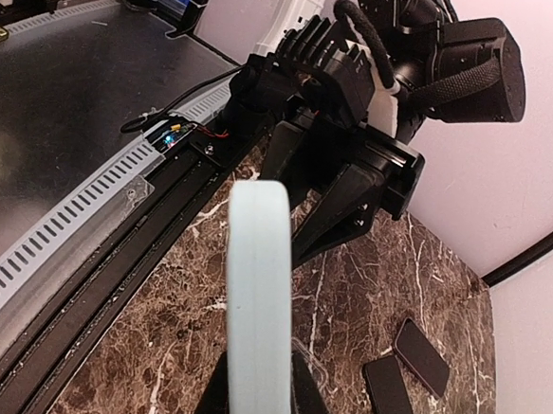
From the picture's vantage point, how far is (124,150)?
0.382 metres

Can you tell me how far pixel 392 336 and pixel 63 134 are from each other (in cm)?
54.1

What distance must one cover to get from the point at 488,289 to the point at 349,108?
2.735 feet

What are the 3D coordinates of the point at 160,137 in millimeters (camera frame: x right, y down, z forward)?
(-161, -97, 428)

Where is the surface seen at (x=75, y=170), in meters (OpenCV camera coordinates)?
(-0.234, -0.042, 0.328)

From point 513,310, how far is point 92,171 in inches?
36.39

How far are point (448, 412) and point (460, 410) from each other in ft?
0.143

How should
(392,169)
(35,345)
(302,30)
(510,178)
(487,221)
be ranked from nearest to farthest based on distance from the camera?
(302,30) → (392,169) → (35,345) → (510,178) → (487,221)

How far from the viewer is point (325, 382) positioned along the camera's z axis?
0.348 meters

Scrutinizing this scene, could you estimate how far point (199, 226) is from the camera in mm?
385

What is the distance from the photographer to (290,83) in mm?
421

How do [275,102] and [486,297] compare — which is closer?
[275,102]

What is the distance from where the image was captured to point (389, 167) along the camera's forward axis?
0.178m

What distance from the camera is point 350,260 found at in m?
0.495

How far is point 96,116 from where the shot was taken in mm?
384

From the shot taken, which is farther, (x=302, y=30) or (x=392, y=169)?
(x=392, y=169)

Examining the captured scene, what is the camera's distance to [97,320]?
0.261 metres

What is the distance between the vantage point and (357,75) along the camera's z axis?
0.414 feet

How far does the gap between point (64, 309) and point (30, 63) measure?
14.92 inches

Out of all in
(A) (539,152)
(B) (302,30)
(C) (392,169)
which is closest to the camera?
(B) (302,30)

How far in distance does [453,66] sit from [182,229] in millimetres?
320

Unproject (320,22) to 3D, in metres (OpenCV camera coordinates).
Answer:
(0.019, -0.075, 0.117)

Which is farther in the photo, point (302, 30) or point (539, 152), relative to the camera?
point (539, 152)
